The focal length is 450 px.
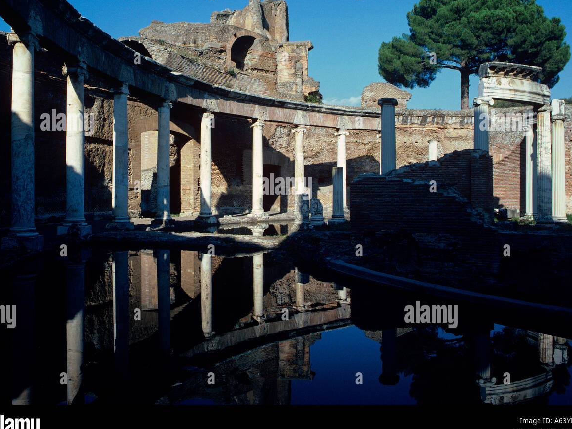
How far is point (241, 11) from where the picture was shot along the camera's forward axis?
31.8m

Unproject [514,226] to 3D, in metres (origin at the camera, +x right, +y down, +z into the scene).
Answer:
(5.23, 0.28, 10.37)

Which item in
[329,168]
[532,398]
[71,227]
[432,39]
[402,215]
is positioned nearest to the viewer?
[532,398]

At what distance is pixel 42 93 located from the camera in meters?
14.7

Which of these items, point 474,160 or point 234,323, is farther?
point 474,160

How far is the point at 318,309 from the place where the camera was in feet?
18.8

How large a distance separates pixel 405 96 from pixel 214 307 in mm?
21805

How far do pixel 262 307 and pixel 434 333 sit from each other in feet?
6.91

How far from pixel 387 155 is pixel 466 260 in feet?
21.2

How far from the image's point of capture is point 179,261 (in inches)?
361

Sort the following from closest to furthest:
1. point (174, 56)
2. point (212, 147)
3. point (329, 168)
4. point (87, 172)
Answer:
point (174, 56), point (87, 172), point (212, 147), point (329, 168)

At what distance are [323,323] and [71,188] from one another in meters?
7.60

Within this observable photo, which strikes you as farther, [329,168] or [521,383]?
[329,168]

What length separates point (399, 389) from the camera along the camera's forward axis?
3.39 meters

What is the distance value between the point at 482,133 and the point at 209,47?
47.8 ft

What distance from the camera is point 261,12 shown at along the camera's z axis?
1277 inches

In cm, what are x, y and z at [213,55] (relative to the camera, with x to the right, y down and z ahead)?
(-363, -789, 2243)

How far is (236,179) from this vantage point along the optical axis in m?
21.5

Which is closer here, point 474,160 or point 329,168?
point 474,160

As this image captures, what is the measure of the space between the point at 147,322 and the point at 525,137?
56.3 feet

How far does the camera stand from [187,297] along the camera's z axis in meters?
6.14

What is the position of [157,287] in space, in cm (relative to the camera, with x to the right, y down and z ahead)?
(-185, 106, 656)

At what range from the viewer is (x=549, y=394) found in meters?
3.31
